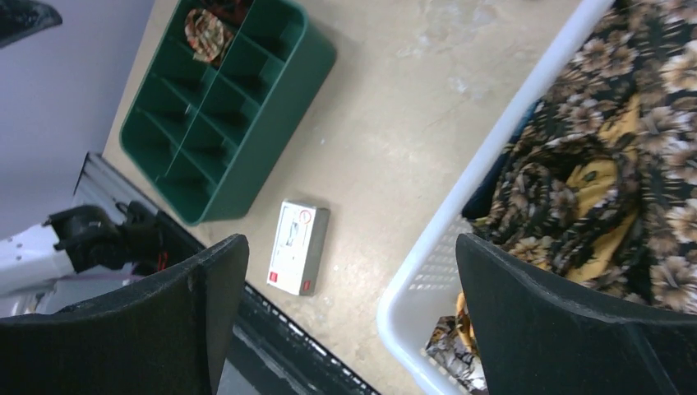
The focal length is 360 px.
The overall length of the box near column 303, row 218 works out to 11.1 centimetres.
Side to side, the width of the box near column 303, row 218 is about 6.2 centimetres.
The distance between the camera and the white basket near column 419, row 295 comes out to 32.0 centimetres.
